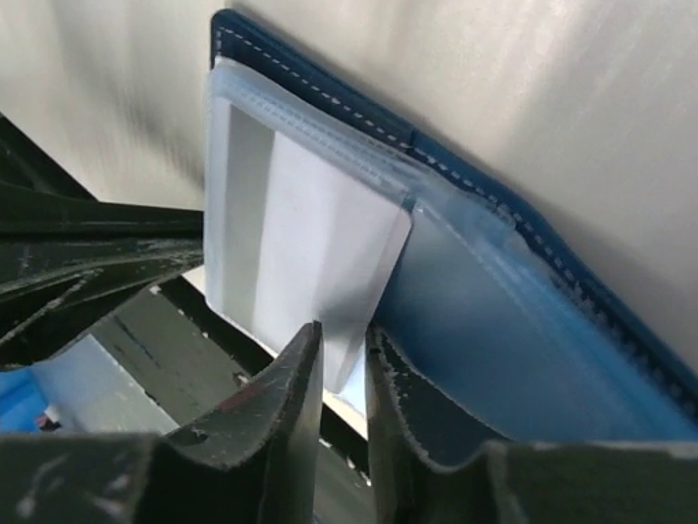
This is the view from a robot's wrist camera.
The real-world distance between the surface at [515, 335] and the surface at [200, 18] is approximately 107 millimeters.
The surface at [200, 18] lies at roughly 134 millimeters from the camera.
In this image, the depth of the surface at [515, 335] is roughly 111 millimeters.
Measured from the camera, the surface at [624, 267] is 95 millimeters away.
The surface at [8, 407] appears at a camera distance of 605 millimeters.
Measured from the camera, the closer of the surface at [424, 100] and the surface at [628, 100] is the surface at [628, 100].
